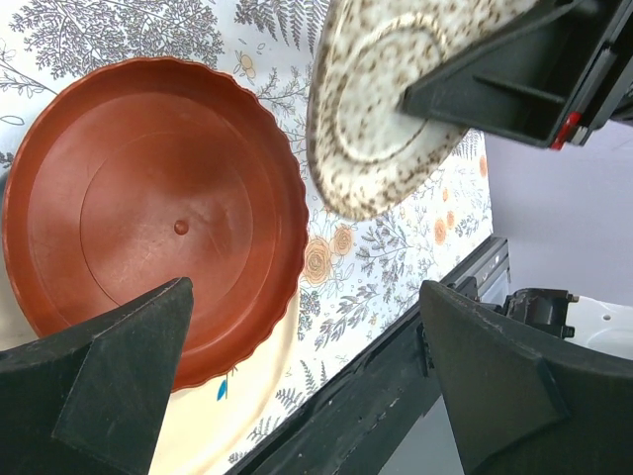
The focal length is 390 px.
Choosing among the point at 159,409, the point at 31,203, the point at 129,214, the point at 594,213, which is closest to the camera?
the point at 159,409

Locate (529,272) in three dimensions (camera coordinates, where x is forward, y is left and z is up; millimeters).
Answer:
(747, -429, -61)

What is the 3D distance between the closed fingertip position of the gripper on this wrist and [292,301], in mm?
146

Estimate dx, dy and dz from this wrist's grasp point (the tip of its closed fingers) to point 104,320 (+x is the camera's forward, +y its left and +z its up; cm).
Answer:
(-5.0, 5.1, -0.2)

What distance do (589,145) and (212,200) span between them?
0.647 m

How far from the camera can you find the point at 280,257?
27.1 cm

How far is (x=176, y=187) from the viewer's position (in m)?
0.217

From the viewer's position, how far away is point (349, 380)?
1.225 ft

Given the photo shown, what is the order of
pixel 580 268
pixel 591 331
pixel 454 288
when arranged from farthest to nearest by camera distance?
pixel 580 268 → pixel 454 288 → pixel 591 331

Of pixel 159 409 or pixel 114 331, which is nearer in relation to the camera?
pixel 114 331

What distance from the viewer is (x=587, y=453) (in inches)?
2.50

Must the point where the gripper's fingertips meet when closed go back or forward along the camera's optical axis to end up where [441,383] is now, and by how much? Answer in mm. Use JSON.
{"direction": "back", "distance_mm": 23}

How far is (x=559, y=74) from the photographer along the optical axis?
7.33 inches

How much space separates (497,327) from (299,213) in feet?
0.619

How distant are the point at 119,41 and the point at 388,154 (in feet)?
0.521

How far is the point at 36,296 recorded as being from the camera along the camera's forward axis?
163mm

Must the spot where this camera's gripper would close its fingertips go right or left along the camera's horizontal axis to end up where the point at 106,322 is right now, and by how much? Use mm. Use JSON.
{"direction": "left", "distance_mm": 50}

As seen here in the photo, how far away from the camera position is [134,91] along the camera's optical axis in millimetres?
194

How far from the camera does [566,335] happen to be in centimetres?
43.0

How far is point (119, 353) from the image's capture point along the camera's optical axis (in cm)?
9.3

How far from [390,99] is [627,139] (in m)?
0.611

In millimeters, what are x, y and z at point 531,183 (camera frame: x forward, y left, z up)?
(687, -398, 103)

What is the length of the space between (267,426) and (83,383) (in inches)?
9.39

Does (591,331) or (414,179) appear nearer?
(414,179)

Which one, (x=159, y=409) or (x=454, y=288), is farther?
(x=454, y=288)

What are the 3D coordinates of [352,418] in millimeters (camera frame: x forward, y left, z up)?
(376, -43, -172)

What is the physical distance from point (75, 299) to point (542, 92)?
24.2 cm
